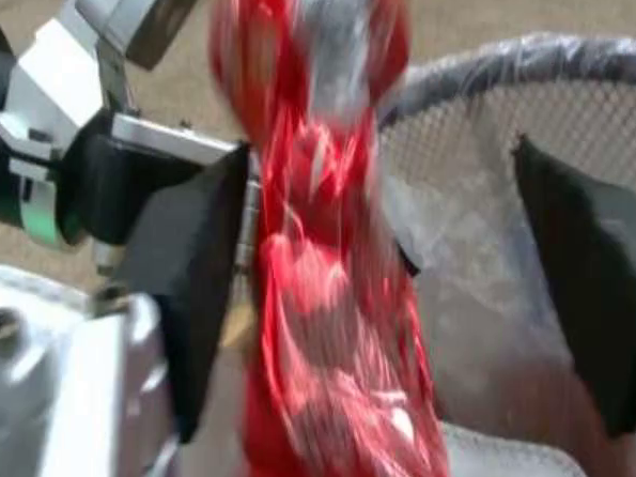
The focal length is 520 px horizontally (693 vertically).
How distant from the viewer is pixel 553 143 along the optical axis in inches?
6.47

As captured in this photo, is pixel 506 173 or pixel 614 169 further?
pixel 506 173

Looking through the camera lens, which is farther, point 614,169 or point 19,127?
point 19,127

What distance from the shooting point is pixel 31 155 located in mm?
175

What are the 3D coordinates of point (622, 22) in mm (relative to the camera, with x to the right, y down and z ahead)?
(615, -325, 997)

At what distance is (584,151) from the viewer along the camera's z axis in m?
0.156

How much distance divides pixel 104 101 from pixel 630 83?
169 mm

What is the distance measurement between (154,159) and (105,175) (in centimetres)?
1.6

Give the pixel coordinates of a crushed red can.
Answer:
[311,120]

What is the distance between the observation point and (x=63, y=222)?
184mm

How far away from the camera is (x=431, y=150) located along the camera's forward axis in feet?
0.597

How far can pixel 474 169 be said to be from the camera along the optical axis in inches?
6.93

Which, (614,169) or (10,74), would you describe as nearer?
(614,169)

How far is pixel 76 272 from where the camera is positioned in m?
0.721

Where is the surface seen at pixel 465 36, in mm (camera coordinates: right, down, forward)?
(303, -311, 1039)

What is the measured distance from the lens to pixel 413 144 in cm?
18.4

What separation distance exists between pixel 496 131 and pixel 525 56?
0.020 m
